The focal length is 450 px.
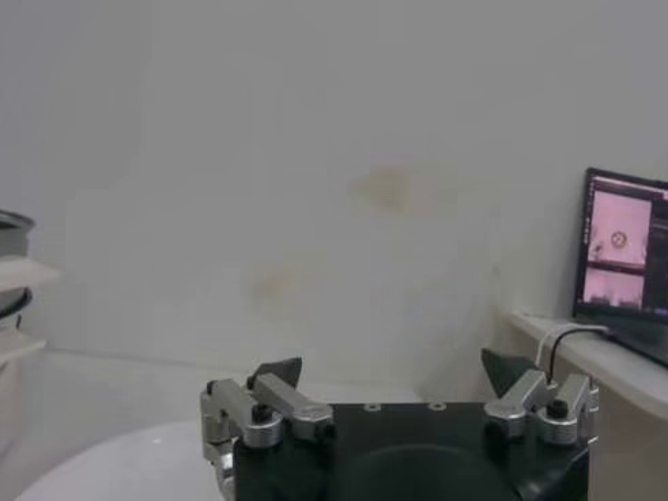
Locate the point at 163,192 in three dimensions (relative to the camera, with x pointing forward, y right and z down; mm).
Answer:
(694, -251, -86)

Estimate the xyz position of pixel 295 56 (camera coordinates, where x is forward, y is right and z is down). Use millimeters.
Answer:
(682, -55, -290)

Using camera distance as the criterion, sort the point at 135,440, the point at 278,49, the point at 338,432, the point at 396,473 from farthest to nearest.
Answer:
the point at 278,49 → the point at 135,440 → the point at 338,432 → the point at 396,473

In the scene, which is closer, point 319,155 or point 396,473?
point 396,473

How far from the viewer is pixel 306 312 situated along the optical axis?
2.347 feet

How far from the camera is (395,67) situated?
0.69m

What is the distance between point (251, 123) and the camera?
68.8 centimetres

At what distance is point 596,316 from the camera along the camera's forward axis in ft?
2.26

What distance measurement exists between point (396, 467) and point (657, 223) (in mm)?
798

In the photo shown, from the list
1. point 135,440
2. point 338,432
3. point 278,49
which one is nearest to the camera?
point 338,432

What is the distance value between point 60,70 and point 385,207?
50.7 cm

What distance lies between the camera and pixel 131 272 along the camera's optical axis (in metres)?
0.70

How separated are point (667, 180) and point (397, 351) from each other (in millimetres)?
554

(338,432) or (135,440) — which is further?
(135,440)

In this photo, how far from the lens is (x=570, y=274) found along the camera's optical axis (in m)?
0.73

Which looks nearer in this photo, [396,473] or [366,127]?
[396,473]

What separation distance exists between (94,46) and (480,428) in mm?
741

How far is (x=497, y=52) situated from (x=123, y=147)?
1.938 ft

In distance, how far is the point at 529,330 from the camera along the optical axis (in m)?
0.64

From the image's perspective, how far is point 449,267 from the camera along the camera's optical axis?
0.72 metres

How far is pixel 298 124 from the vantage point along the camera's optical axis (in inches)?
27.20

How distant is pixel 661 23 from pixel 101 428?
1008mm

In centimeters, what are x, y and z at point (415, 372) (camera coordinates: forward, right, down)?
(73.4, 13.7, 20.2)
